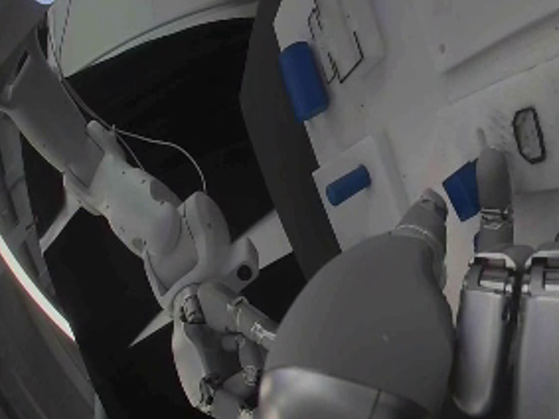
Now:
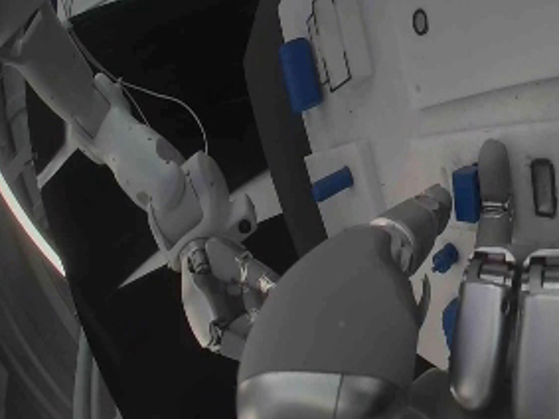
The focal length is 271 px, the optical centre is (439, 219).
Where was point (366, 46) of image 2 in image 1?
[376, 26]
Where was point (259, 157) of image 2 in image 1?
[264, 197]
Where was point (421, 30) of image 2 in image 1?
out of view
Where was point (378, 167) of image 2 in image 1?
[397, 157]
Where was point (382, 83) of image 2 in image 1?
[397, 61]
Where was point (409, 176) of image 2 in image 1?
[436, 157]
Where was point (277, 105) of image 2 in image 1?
[279, 130]
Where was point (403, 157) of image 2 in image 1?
[428, 136]
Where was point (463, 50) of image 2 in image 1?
out of view
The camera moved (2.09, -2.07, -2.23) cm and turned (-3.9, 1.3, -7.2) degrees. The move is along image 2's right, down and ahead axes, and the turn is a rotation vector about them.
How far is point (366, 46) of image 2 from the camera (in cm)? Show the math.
In image 1: (376, 26)
Lens distortion: too large to triangulate
Depth by eye ≈ 18.0 cm
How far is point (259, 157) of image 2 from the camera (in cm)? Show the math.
In image 1: (264, 197)
Lens distortion: too large to triangulate
Depth by eye ≈ 138.1 cm
